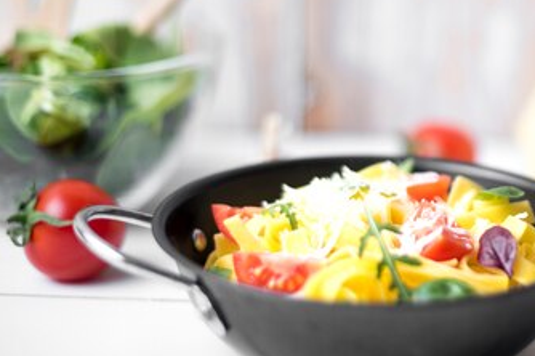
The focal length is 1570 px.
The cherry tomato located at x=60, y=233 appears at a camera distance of 57.6 cm.
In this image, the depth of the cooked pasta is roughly 51.9 cm.
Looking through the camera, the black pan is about 47.7 cm away.
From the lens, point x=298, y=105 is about 81.7 cm away.
